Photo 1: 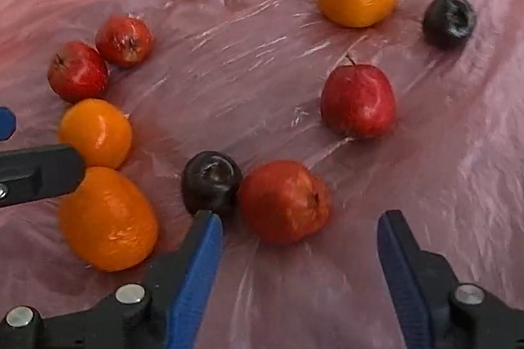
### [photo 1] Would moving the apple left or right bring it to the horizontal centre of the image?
Left.

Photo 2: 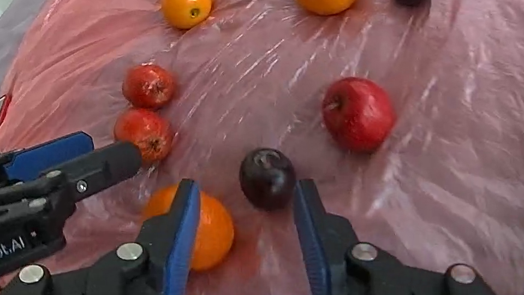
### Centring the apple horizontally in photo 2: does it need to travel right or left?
Right.

